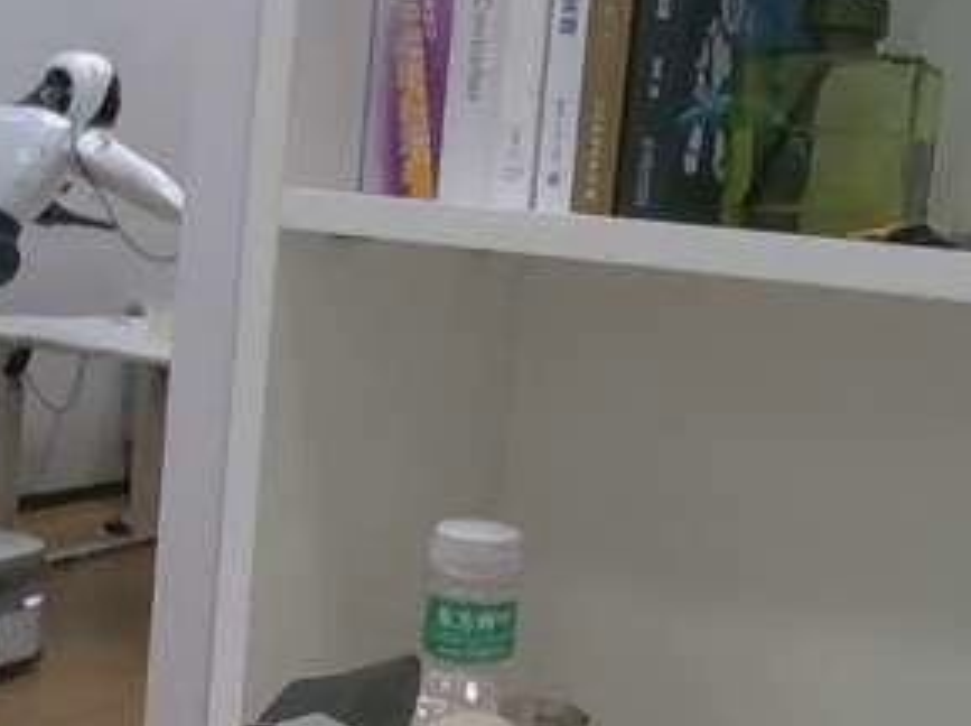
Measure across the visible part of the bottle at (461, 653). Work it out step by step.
Physical size ≈ 3.9 cm
Edge pixels: (425, 653), (512, 653)
Size in pixels = 512 - 425 = 87 px
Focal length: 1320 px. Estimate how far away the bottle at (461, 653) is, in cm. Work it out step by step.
Depth = focal length · physical size / size in pixels = 1320 · 3.9 / 87 = 59.2 cm
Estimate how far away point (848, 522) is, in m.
0.744
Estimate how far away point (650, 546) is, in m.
0.786
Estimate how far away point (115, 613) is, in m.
3.491
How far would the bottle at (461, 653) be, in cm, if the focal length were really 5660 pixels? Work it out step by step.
Depth = focal length · physical size / size in pixels = 5660 · 3.9 / 87 = 253.7 cm
